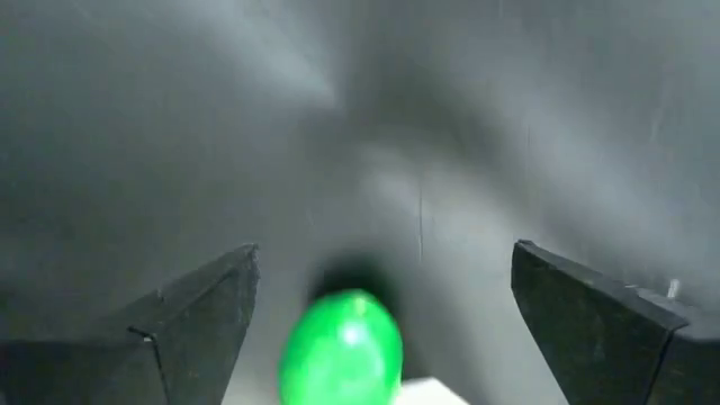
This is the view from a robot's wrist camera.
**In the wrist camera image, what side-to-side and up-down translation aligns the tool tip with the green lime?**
left: 1.9 centimeters and down: 8.0 centimeters

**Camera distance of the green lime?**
approx. 18.6 centimeters

